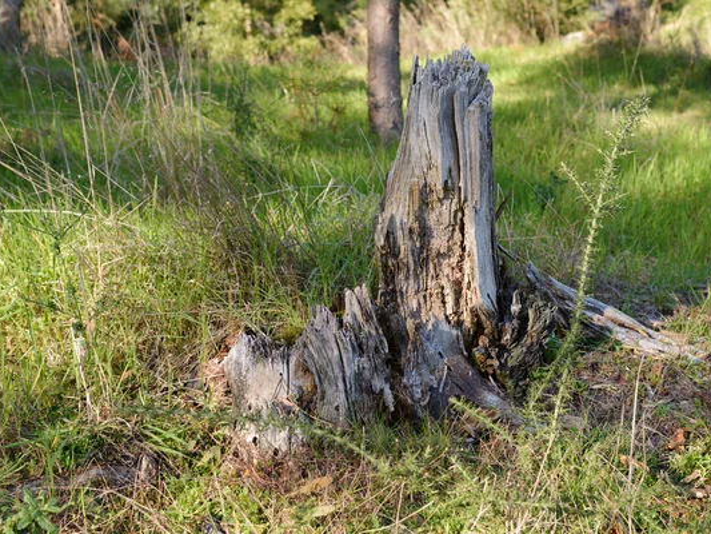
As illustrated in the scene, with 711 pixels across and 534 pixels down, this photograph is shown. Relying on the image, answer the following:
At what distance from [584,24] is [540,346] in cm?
978

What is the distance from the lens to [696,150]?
16.8 feet

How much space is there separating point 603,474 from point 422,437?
0.58 metres

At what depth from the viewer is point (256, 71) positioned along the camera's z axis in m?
7.59

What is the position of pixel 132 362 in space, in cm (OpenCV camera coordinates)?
(-80, 34, 268)

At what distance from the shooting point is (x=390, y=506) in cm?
226

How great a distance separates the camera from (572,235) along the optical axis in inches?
142

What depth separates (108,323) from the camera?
271cm

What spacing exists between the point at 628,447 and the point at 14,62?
6.39m

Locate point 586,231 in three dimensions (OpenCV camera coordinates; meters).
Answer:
(1.28, -0.20, 4.07)

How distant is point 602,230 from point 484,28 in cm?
718

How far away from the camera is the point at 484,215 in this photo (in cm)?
258

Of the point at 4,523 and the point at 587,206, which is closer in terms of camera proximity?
the point at 4,523

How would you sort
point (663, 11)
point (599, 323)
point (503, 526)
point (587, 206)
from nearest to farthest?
point (503, 526) → point (599, 323) → point (587, 206) → point (663, 11)

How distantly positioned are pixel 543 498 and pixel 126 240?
72.6 inches

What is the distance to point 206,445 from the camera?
8.21 feet

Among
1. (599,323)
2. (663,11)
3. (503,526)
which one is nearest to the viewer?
(503,526)

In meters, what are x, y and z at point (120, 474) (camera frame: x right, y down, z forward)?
(-0.76, 0.67, 2.40)

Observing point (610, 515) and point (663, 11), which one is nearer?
point (610, 515)

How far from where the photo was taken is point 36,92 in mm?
6070

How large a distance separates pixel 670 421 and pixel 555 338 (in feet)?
1.66

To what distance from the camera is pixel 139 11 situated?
3139mm

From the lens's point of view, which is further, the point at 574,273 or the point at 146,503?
the point at 574,273
